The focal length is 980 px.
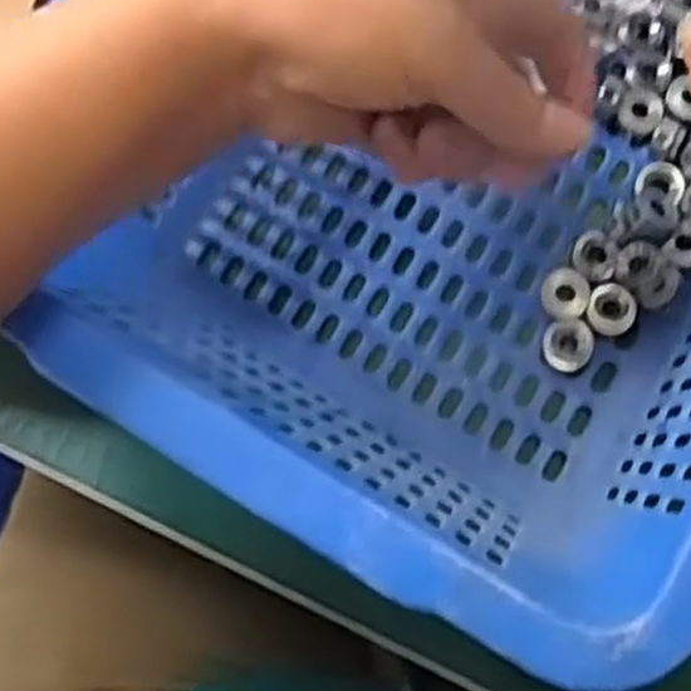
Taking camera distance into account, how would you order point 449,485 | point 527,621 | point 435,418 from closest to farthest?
point 527,621 → point 449,485 → point 435,418

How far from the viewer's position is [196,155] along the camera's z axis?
11.60 inches

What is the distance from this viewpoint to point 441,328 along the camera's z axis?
0.404 m

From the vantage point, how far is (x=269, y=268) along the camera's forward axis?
1.358 ft

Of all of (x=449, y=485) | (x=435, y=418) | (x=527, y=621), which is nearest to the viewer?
(x=527, y=621)

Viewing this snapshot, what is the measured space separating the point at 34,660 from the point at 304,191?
256 millimetres

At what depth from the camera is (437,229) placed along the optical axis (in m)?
0.407

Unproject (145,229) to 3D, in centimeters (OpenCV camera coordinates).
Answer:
(-8.0, -4.9, 41.0)

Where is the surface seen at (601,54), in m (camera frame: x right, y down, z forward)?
(0.111, -0.126, 0.403)

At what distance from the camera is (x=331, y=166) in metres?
0.420

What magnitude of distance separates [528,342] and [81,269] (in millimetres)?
178

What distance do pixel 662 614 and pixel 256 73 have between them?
18.8cm

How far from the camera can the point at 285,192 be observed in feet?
1.376

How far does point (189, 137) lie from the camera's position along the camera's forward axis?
0.940 ft

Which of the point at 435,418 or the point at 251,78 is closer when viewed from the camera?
the point at 251,78

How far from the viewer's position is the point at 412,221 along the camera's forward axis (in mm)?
408

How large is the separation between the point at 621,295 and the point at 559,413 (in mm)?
53

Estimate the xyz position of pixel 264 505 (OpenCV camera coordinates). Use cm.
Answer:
(-2.2, 4.4, 29.4)

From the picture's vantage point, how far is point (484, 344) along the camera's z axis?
1.314 ft

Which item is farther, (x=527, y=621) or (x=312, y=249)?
(x=312, y=249)

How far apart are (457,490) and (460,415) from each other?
0.046m

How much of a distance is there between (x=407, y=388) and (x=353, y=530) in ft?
0.410
